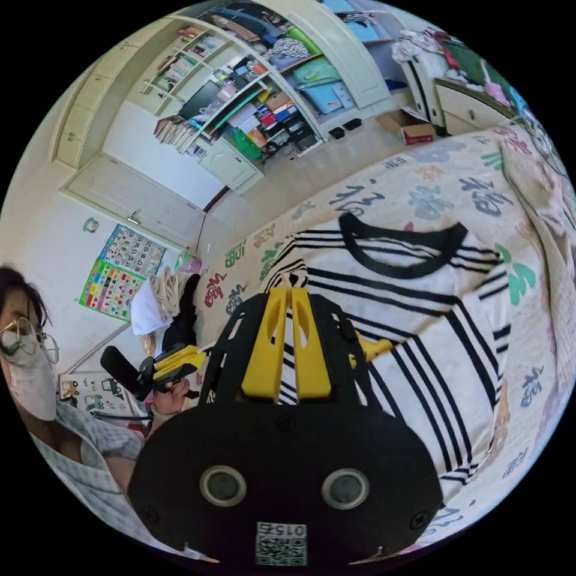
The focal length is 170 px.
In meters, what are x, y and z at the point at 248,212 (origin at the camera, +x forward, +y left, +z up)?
(1.473, 0.365, 0.743)

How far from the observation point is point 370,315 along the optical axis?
0.707 feet

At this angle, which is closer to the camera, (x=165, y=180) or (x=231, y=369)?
(x=231, y=369)

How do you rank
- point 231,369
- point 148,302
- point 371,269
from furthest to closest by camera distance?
point 148,302
point 371,269
point 231,369

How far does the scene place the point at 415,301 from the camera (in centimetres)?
18.3

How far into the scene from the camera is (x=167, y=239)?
5.531 ft

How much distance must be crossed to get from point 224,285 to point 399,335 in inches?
16.94

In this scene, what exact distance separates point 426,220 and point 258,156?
1968 millimetres

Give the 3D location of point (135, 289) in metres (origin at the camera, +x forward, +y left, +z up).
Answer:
(1.243, 1.479, 0.017)

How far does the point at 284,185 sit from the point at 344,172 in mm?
544

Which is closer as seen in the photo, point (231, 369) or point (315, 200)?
point (231, 369)

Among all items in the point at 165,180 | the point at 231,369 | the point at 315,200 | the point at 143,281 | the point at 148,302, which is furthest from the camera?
the point at 165,180

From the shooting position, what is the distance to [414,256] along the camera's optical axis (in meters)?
0.197

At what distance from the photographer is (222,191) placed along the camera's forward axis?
83.76 inches

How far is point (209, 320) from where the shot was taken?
0.452 metres

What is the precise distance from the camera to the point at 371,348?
197 mm

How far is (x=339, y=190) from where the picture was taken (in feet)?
1.085

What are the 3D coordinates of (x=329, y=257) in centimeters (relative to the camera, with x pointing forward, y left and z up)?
(28.5, -7.4, 5.9)

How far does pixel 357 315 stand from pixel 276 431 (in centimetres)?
21.3

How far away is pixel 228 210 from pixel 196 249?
0.697 metres

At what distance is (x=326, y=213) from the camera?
1.082 ft

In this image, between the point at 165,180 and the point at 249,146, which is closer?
the point at 249,146

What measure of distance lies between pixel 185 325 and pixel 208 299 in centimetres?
12.1
